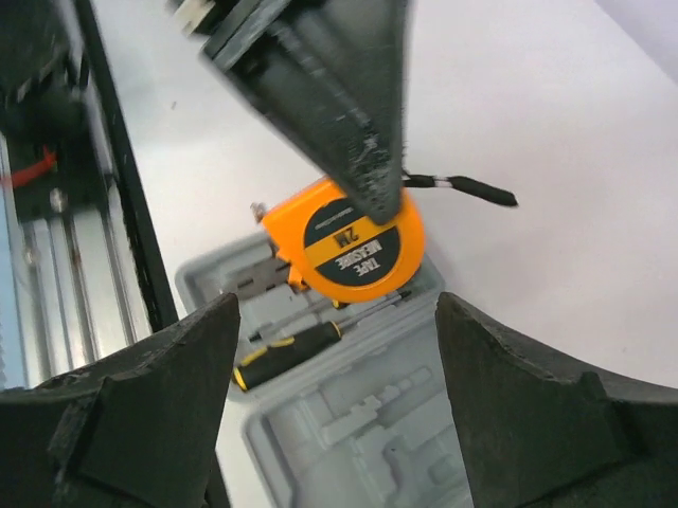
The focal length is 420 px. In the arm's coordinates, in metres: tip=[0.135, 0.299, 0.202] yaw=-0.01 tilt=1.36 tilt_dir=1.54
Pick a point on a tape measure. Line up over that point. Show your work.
Tape measure: pixel (354, 259)
Where the gripper would land: (309, 381)
Offset right in the image ≈ 0.009 m
Offset up in the image ≈ 0.025 m
Image right, in the arm's axes = (cos(yaw), sin(yaw)) = (cos(-0.01), sin(-0.01)) = (1.000, -0.010)
Image up, in the arm's axes = (-sin(yaw), cos(yaw)) = (0.010, 1.000)
Move = offset right · image right + offset up · image up = 0.009 · (1.000, -0.010) + 0.025 · (0.010, 1.000) = (0.009, 0.025) m
New position = tip + move = (0.135, 0.299) + (0.009, 0.025) = (0.144, 0.324) m
Length of the move = √(0.009² + 0.025²) = 0.027 m
Lined up already (within 0.02 m)? 0.027 ≥ 0.02, so no
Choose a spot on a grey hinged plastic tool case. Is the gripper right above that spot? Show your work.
Grey hinged plastic tool case: pixel (358, 418)
Where the gripper would land: (309, 381)
Offset right in the image ≈ 0.037 m
Offset up in the image ≈ -0.025 m
Image right, in the arm's axes = (cos(yaw), sin(yaw)) = (cos(-0.01), sin(-0.01)) = (1.000, -0.010)
Image up, in the arm's axes = (-sin(yaw), cos(yaw)) = (0.010, 1.000)
Move = offset right · image right + offset up · image up = 0.037 · (1.000, -0.010) + (-0.025) · (0.010, 1.000) = (0.037, -0.025) m
New position = tip + move = (0.135, 0.299) + (0.037, -0.025) = (0.172, 0.274) m
Length of the move = √(0.037² + (-0.025)²) = 0.045 m
Lined up (within 0.02 m)? 0.045 ≥ 0.02, so no
